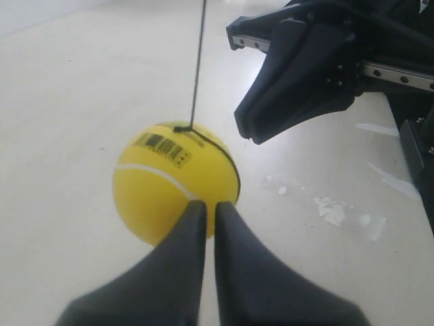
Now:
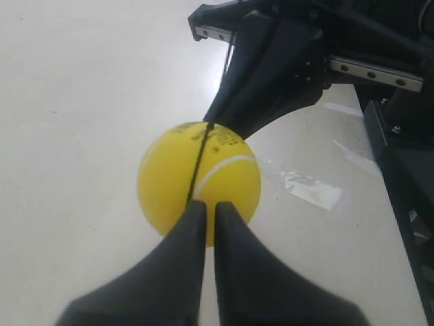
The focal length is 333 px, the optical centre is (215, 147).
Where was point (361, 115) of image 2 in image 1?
[397, 135]
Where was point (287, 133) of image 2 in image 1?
[321, 158]
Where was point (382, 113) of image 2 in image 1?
[419, 133]
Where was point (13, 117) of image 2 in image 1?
[68, 155]
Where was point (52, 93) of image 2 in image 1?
[100, 130]
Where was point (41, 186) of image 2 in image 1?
[94, 220]
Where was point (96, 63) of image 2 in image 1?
[137, 98]
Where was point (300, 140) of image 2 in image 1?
[333, 165]
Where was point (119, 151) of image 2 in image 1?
hidden
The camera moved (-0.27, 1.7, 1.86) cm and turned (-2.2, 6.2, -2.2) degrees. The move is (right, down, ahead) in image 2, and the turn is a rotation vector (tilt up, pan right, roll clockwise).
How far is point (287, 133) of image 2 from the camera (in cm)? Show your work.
In image 1: (321, 158)
Lens distortion: small
With the camera's turn undone = (321, 158) rotated by (2.2, -6.2, 2.2) degrees = (282, 148)
Parallax in y = 148 - 133 = 15 px
Pixels from centre = 148 - 147 = 1 px
Depth = (focal length * move down - pixels from centre * move ahead) / parallax = (333 * 1.7 - 1 * 1.86) / 15 = (566.1 - 1.86) / 15 = 564.24 / 15 = 37.6 cm
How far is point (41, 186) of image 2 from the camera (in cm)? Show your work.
In image 1: (94, 220)
Lens distortion: small
With the camera's turn undone = (94, 220) rotated by (2.2, -6.2, 2.2) degrees = (50, 204)
Parallax in y = 204 - 186 = 18 px
Pixels from centre = 204 - 147 = 57 px
Depth = (focal length * move down - pixels from centre * move ahead) / parallax = (333 * 1.7 - 57 * 1.86) / 18 = (566.1 - 106.02) / 18 = 460.08 / 18 = 25.6 cm
